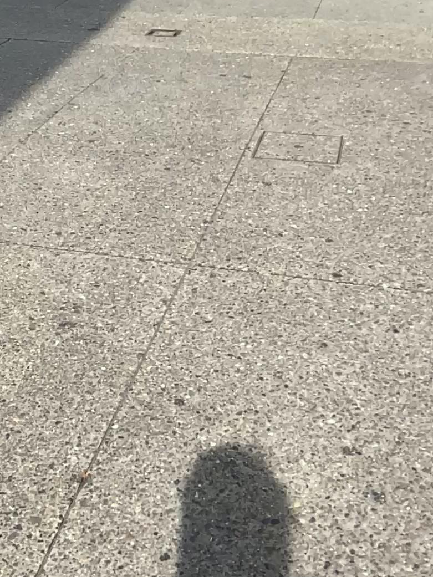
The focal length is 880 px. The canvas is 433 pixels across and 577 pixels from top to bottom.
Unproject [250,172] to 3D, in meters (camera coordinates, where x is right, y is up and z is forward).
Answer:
(0.16, 0.54, 4.06)

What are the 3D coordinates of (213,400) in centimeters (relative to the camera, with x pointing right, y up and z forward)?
(-1, -32, 252)

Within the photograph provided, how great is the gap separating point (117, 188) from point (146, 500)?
1.95 metres

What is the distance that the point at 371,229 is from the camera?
11.6 feet

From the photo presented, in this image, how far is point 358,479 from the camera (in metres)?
2.25

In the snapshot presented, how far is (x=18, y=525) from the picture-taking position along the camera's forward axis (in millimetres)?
2067

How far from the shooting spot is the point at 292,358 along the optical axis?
8.91ft

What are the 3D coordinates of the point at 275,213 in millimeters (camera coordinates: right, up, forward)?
(243, 310, 3659)

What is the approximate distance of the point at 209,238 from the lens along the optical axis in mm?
3433

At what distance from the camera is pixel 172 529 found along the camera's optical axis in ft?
6.84

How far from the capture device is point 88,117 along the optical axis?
4.64 m

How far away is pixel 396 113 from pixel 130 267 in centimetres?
219

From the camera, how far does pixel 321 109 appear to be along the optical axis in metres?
4.82

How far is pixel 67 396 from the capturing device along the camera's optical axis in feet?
8.25
